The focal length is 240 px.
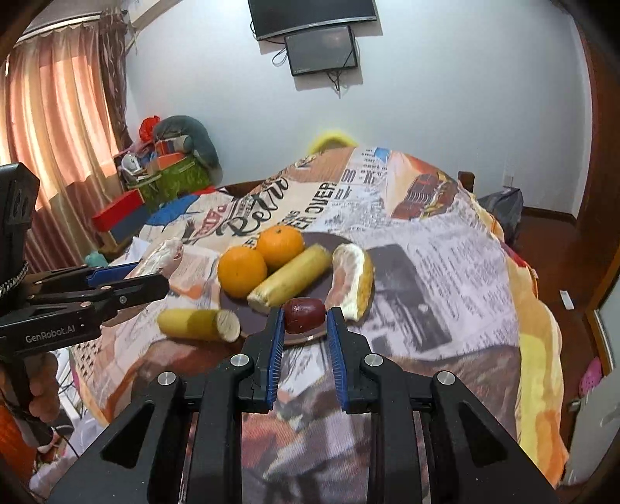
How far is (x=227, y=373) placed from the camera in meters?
0.07

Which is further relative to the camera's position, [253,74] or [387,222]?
[253,74]

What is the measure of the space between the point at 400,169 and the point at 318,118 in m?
1.00

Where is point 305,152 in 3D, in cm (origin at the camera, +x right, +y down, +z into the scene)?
(1.6, -70.0, 149.4)

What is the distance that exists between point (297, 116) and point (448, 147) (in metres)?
1.00

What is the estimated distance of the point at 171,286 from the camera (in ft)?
1.10

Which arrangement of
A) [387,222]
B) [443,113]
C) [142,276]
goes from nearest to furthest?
[142,276], [387,222], [443,113]

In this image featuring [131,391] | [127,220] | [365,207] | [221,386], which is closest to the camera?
[221,386]

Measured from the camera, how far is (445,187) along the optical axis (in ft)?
1.62

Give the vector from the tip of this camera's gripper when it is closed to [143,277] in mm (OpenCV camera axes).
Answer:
(-106, -23, 3)

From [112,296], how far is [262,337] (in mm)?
97

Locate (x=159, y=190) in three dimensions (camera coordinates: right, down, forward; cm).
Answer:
(-101.5, -46.8, 142.7)

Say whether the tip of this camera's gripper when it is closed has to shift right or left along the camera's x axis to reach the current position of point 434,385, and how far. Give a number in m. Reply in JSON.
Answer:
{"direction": "right", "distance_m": 0.042}

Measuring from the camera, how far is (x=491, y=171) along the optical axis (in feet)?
3.86

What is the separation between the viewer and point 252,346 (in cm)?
8.8

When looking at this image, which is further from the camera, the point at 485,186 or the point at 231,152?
the point at 231,152

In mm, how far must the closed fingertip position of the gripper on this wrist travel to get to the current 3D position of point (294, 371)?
105

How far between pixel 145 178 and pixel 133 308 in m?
1.72

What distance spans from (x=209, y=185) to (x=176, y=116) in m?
0.65

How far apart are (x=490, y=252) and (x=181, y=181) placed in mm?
1716

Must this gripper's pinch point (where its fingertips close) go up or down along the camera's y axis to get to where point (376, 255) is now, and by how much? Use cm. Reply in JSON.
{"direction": "up", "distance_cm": 3.9}

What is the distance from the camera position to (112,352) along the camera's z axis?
24.1cm

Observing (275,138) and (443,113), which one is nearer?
(443,113)

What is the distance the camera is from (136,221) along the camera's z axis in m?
0.99

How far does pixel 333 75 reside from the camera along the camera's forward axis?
1117mm

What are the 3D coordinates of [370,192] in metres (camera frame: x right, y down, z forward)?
(0.155, -0.151, 0.527)

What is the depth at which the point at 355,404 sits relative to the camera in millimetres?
66
